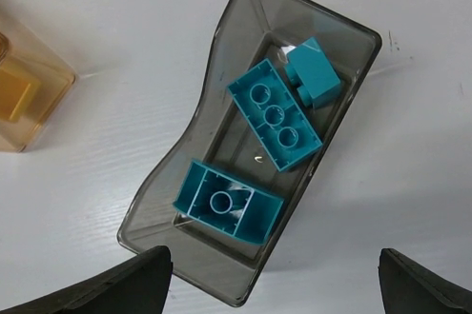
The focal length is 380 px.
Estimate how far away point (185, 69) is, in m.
0.26
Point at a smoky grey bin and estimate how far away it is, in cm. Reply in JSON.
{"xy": [156, 225], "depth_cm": 23.6}
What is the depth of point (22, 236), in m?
0.28
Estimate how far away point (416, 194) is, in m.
0.25
